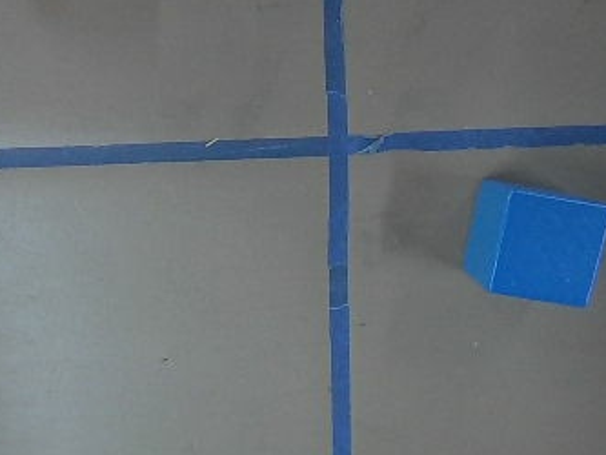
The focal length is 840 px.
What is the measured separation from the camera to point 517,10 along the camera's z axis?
42.6 cm

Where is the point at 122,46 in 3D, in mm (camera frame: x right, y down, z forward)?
(-89, -90, 416)

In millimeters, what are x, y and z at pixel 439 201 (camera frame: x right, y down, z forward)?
(70, -13, 438)

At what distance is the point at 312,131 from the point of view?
0.429m

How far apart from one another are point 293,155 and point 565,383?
0.191m

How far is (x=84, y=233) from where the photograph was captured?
430mm

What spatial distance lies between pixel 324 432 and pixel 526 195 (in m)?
0.167

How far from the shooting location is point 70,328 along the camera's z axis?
0.437 metres

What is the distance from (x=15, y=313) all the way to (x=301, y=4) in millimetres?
216

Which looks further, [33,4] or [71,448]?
[71,448]

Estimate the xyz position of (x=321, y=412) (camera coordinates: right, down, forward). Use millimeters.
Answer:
(10, 100, 452)

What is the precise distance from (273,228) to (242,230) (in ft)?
0.053

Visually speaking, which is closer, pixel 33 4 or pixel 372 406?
pixel 33 4

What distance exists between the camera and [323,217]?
0.436 meters

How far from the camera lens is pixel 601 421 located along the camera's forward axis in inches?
18.22

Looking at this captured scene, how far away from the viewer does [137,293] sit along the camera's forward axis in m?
0.436

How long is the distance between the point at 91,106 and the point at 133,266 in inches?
3.31

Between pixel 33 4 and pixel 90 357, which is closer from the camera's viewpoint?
pixel 33 4

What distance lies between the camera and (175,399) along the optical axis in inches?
17.56

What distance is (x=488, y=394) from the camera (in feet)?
1.497

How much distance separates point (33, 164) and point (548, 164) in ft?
0.861
